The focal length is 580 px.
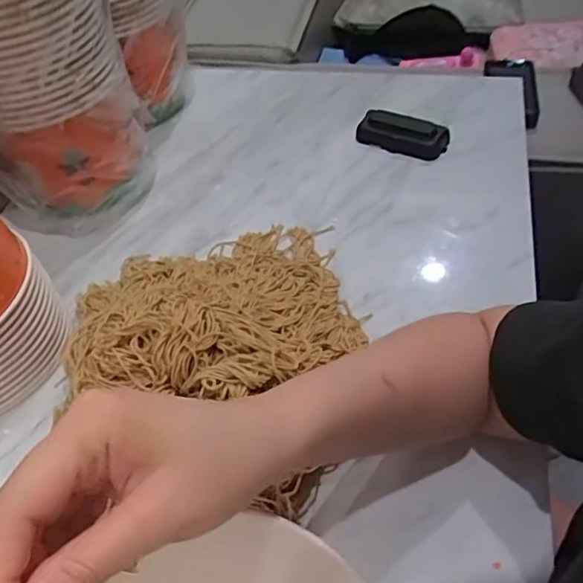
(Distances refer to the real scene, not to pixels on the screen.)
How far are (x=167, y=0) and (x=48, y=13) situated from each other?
0.713 feet

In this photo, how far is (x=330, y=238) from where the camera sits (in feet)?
1.971

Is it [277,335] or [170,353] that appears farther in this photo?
[277,335]

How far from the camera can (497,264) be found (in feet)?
1.861

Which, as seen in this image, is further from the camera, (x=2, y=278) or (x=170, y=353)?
(x=2, y=278)

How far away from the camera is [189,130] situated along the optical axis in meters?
0.750

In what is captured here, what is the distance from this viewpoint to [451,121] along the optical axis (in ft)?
2.290

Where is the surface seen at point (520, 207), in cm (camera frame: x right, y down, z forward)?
(24.4, -8.9, 61.4)

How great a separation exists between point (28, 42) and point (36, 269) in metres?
0.195

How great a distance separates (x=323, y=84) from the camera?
78.9 cm

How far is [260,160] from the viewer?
69.8 centimetres

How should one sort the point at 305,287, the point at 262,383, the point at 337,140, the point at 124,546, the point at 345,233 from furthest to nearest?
the point at 337,140, the point at 345,233, the point at 305,287, the point at 262,383, the point at 124,546

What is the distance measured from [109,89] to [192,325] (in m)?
0.299

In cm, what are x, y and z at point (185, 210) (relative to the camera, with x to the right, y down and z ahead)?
(-12.1, -9.2, 65.5)

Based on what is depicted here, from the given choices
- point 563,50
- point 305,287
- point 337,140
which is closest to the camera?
point 305,287

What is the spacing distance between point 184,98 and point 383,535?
61.1 centimetres

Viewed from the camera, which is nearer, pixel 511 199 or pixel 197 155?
pixel 511 199

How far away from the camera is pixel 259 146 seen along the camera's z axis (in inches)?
28.02

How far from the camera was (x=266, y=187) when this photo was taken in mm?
663

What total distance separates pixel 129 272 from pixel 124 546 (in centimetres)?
39.6

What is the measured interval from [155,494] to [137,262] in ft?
1.330

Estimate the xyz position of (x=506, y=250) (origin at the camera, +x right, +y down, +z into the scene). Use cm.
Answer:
(21.5, -4.1, 57.7)

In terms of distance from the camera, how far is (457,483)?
1.420 feet
